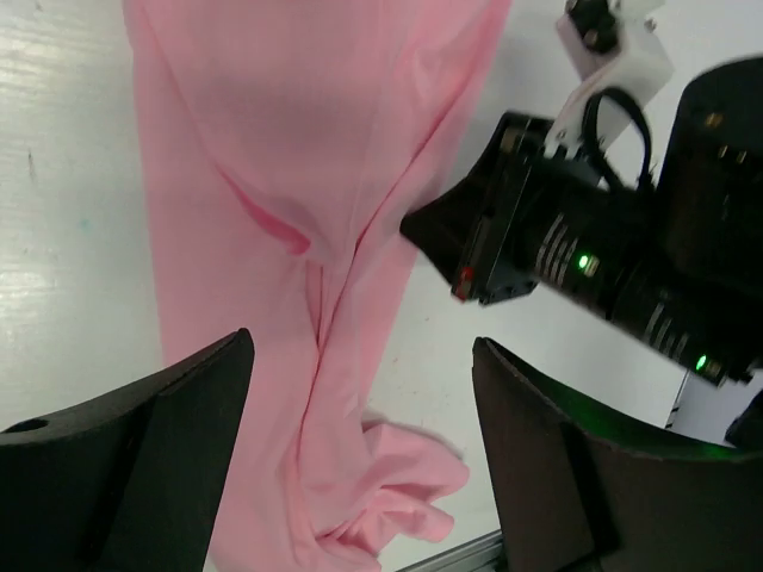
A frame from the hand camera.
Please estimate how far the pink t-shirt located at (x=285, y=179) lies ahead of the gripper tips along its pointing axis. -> About 5.8 in
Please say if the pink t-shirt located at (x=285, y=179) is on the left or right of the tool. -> Left
